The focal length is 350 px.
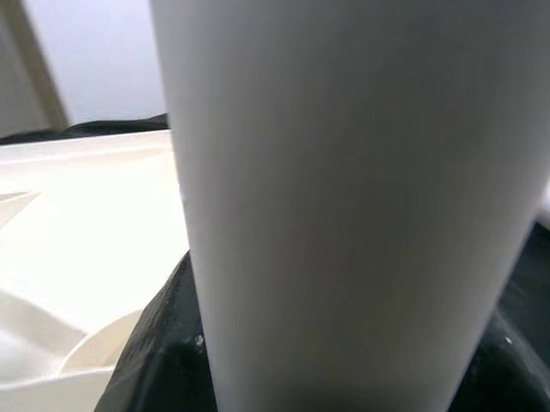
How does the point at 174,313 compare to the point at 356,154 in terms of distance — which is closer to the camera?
the point at 356,154

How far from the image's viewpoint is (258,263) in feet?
0.167

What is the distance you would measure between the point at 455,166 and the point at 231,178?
0.028 m

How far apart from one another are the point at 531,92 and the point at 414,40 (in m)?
0.016

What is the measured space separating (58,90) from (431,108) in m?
0.601

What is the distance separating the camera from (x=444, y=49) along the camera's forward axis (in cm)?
3.7

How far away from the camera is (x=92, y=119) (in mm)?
534

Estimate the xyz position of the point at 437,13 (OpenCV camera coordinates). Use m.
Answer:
(0.017, -0.019, 0.035)

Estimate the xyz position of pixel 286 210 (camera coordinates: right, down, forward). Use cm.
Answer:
(0.2, 0.2, 4.6)

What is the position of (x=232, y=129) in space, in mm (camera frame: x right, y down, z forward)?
(-5, -9, 43)

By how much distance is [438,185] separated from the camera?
43 millimetres

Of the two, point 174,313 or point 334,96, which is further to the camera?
point 174,313

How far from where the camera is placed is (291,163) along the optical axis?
0.043m

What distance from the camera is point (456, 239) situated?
4.8 cm

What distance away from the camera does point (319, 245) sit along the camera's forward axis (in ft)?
0.155

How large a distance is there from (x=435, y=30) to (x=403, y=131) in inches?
0.42

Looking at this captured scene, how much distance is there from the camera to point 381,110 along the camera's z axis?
39mm

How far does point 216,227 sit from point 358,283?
0.073ft

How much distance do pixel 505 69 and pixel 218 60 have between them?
32 millimetres

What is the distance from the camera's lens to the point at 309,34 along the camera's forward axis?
3.7 centimetres
